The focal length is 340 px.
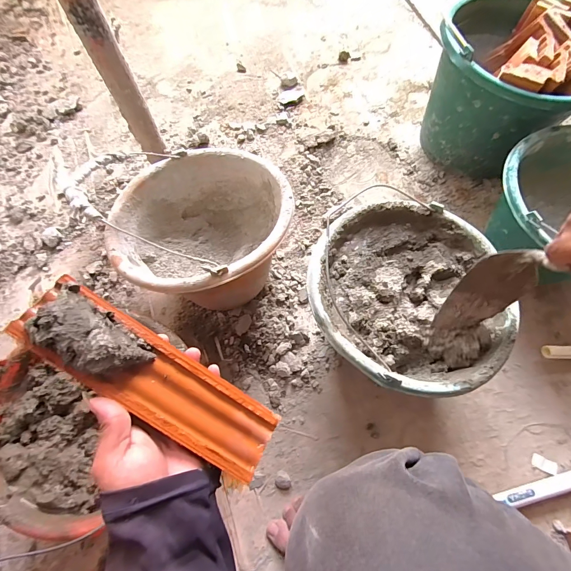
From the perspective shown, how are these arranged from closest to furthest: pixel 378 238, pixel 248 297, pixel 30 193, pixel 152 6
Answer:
pixel 378 238
pixel 248 297
pixel 30 193
pixel 152 6

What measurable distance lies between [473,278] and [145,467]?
1.297ft

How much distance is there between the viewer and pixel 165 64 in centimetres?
84.6

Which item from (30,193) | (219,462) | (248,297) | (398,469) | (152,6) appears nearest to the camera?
(398,469)

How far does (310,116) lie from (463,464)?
0.763m

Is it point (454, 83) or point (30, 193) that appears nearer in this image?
point (454, 83)

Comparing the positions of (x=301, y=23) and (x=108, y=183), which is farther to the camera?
(x=301, y=23)

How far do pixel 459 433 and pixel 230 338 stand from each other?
1.320 feet

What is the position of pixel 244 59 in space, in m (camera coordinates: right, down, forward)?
(-0.104, -0.579, 0.859)

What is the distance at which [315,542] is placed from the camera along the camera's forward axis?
16.1 cm

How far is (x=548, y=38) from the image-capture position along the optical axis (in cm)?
56.4

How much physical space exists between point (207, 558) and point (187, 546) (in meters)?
0.025

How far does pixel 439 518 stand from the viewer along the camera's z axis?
6.04 inches

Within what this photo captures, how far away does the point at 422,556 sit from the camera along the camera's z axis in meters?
0.138

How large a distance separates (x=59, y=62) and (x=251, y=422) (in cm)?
99.7

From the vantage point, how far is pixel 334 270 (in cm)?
47.6

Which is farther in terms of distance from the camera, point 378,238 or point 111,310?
point 378,238

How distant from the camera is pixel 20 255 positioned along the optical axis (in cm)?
62.8

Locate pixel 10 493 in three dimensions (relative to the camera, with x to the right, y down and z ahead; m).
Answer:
(-0.296, 0.224, 0.362)

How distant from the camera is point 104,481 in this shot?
242mm

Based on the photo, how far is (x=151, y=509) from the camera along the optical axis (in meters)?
0.248

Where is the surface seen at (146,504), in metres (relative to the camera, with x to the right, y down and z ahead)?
(-0.101, 0.160, 0.246)

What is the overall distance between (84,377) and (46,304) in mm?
66
